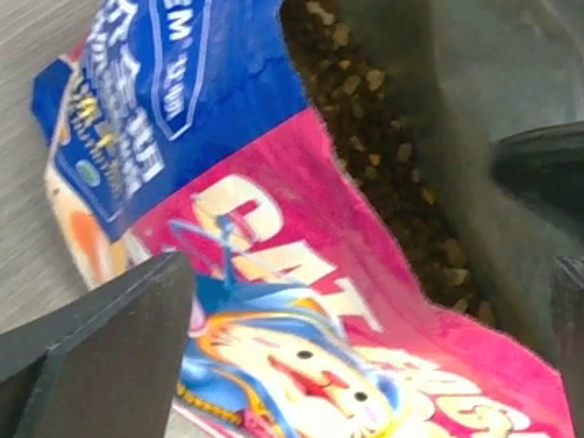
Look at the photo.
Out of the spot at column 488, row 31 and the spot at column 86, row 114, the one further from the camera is the spot at column 86, row 114.
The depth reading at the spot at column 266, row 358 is twenty-six centimetres.
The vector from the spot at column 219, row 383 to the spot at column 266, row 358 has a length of four centimetres.
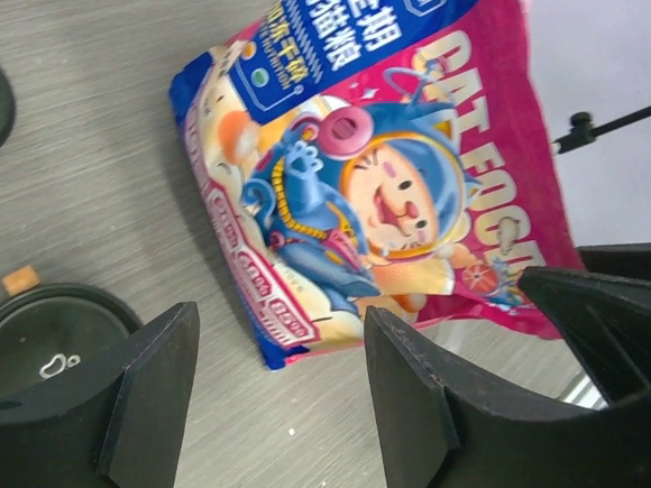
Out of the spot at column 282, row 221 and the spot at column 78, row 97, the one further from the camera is the spot at column 78, row 97.
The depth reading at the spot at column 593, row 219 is seventy-seven centimetres.
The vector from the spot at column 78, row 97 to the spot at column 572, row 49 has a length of sixty-four centimetres.
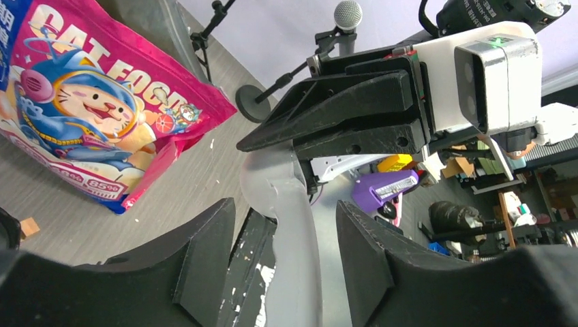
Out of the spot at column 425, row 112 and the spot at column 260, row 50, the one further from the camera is the spot at column 260, row 50.
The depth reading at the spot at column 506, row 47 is thirteen centimetres.
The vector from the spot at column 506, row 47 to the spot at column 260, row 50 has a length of seventy-six centimetres.
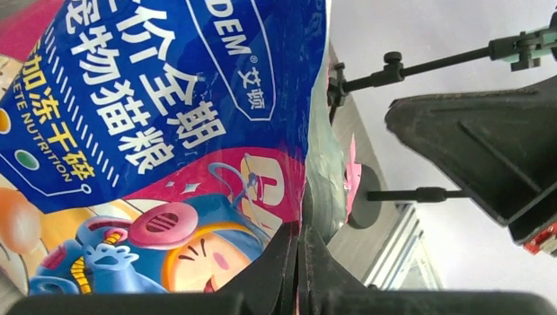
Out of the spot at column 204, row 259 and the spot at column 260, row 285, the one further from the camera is the spot at column 204, row 259.
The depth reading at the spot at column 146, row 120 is sixteen centimetres.
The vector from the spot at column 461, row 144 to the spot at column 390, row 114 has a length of four centimetres.
